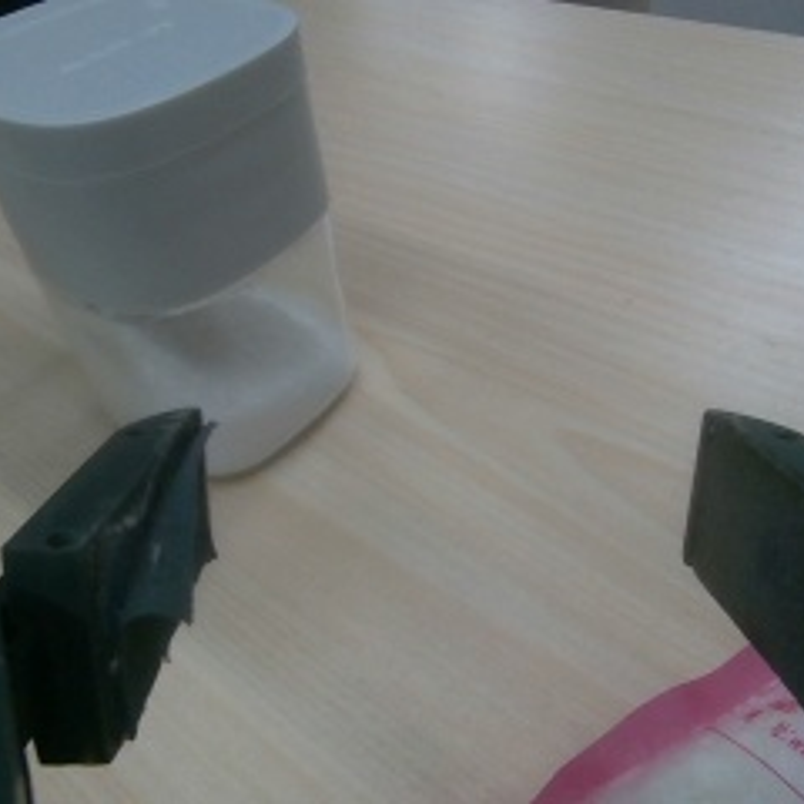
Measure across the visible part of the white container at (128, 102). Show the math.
Real size ≈ 8.1 cm
Edge pixels: (40, 286), (313, 136)
Size in pixels = √((313 − 40)² + (286 − 136)²) = 311 px
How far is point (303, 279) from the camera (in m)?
0.210
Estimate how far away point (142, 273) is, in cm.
16.8
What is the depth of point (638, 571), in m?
0.191
